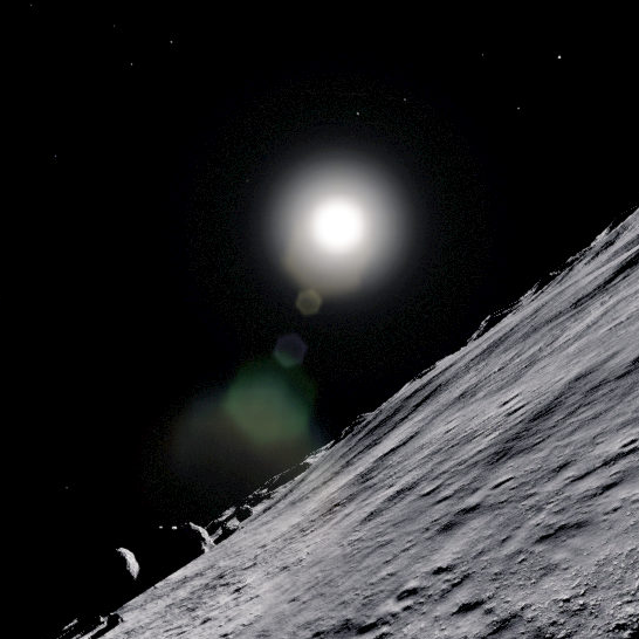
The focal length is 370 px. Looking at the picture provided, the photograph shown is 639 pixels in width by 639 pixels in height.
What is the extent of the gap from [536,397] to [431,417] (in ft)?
68.6

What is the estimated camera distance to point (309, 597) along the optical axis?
13.5 m

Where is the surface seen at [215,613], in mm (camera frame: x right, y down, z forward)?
(-5683, 16151, 19894)

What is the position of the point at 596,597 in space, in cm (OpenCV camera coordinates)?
(407, 414, 569)

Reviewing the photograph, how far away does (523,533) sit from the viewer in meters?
8.48

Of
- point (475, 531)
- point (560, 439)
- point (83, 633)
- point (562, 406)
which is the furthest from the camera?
point (83, 633)

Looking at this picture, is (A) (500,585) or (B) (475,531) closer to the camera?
(A) (500,585)

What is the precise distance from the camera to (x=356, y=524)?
1918cm

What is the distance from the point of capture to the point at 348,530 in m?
19.2

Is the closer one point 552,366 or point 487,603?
point 487,603

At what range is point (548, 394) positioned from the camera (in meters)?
17.1

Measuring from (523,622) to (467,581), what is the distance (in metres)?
2.21

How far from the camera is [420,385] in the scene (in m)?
74.4

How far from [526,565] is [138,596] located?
5988 centimetres

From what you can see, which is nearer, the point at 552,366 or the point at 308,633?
the point at 308,633

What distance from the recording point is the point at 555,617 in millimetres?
5815

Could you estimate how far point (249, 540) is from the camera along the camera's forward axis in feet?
154

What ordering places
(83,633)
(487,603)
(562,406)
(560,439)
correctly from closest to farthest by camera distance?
1. (487,603)
2. (560,439)
3. (562,406)
4. (83,633)

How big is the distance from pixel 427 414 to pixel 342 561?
28511 millimetres

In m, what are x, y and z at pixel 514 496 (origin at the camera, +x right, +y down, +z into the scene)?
(5.26, 4.87, 10.38)

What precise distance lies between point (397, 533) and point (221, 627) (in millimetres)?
9921

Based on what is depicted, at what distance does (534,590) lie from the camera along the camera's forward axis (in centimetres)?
663

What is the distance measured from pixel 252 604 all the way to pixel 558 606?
16142 mm
